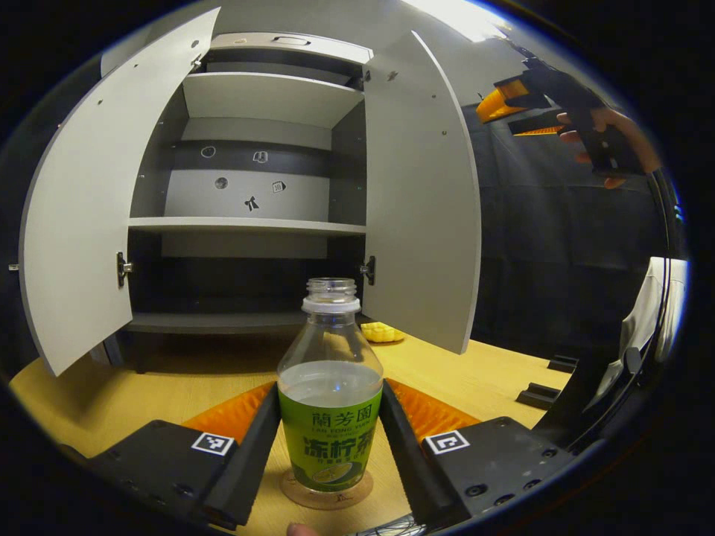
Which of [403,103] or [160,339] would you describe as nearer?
[403,103]

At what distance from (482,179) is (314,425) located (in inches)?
61.28

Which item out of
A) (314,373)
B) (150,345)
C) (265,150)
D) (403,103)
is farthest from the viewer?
(265,150)

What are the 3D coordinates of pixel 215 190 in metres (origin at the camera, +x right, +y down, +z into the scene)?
(-0.407, -0.264, 0.572)

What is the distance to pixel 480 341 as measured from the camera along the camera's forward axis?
107.9cm

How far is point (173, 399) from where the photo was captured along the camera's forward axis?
25.5 centimetres

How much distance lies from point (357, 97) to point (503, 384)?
0.901 metres

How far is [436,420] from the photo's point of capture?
0.089m

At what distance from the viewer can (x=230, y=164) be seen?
58.0 centimetres

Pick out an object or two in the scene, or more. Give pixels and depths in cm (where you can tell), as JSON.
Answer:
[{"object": "grey cabinet", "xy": [248, 223], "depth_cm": 37.9}, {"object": "round brown coaster", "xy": [325, 497]}, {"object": "clear bottle", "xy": [330, 349]}]

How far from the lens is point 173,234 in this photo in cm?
49.6

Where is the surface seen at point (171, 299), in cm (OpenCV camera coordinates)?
(-45.3, 8.9, 45.1)

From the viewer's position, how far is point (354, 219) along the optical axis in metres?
0.578

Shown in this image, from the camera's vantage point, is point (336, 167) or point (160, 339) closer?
point (160, 339)

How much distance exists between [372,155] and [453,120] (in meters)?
0.229

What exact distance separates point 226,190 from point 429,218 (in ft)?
1.893

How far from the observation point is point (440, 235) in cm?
32.0

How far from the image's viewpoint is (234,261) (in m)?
0.598
